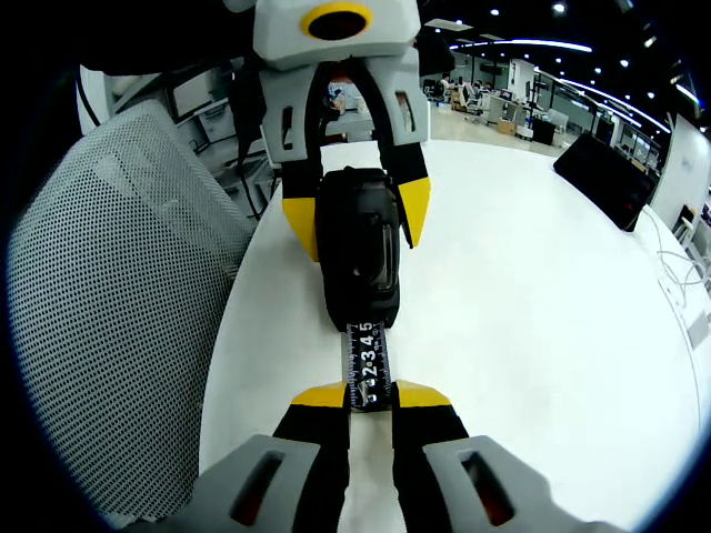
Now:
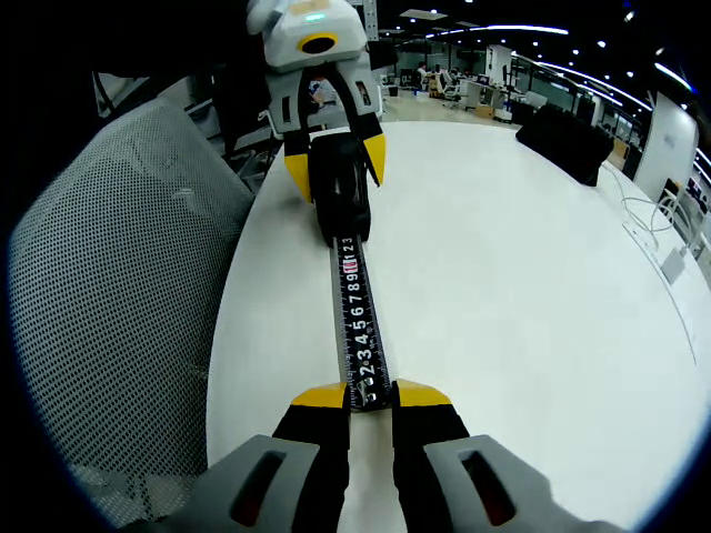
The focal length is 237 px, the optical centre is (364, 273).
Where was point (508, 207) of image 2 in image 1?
[554, 269]
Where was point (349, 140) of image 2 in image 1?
[378, 184]
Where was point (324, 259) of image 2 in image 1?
[333, 343]
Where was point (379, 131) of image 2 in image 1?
[423, 173]
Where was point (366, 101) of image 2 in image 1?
[408, 124]
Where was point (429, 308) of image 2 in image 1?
hidden
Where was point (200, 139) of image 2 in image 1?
[189, 157]
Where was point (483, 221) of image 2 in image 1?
[529, 293]
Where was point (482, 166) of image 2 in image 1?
[524, 206]
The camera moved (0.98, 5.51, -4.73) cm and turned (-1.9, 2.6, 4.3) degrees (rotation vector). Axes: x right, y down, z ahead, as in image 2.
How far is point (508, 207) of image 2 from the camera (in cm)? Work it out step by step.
In image 1: (554, 269)
Lens distortion: too large to triangulate
Estimated depth ≈ 23.6 cm
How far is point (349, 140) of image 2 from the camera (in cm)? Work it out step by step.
In image 1: (378, 184)
Lens distortion: too large to triangulate
Estimated depth ≈ 17.0 cm
